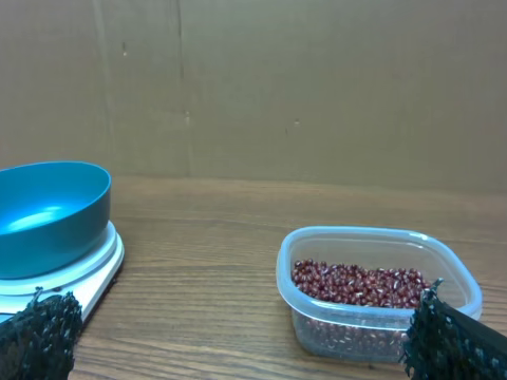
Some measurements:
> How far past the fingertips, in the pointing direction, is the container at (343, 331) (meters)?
0.121 meters.
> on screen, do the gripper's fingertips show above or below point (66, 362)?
Above.
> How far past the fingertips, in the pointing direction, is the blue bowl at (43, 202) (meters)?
0.304 meters.
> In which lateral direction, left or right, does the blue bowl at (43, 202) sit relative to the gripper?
Left.
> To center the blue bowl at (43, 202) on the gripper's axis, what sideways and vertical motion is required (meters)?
Left: 0.256 meters and down: 0.120 meters.
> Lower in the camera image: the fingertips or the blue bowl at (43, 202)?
The fingertips.
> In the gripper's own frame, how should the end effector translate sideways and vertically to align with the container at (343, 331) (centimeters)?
Right: 7.2 centimeters and down: 13.7 centimeters.
